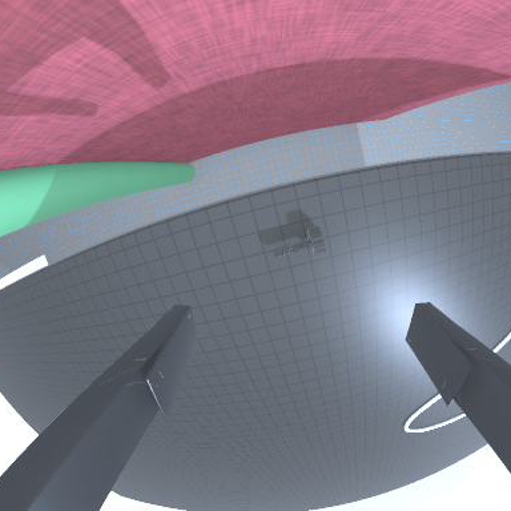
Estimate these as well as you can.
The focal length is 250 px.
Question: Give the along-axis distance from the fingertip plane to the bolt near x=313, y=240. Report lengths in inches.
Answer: 3.2 in

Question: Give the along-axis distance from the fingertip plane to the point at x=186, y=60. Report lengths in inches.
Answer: 6.2 in

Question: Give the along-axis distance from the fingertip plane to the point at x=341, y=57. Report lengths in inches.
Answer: 9.8 in

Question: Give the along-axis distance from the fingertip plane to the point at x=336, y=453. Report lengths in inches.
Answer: 4.3 in

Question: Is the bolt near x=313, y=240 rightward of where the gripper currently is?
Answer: Yes

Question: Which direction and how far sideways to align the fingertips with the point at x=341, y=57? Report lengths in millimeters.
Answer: Right: 72 mm

